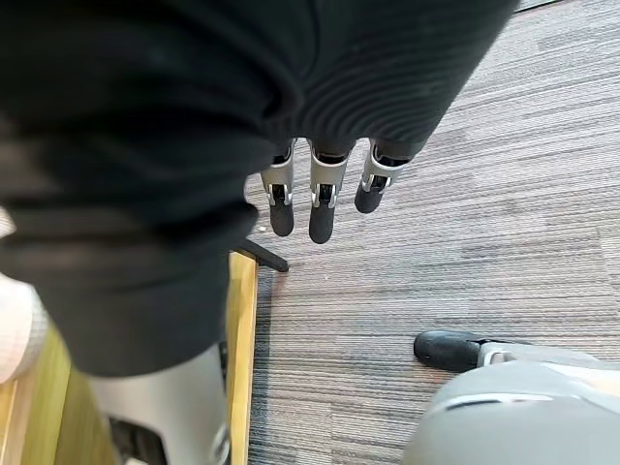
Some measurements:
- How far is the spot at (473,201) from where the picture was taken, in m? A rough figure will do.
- It's roughly 0.55 m from the lens.
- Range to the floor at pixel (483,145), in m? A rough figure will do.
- Maybe 0.57 m.
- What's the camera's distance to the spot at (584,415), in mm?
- I'd estimate 112 mm.
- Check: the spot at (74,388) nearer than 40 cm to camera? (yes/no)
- yes
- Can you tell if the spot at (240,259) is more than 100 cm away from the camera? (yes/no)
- no
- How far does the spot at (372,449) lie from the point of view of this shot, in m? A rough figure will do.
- 0.51 m, roughly.
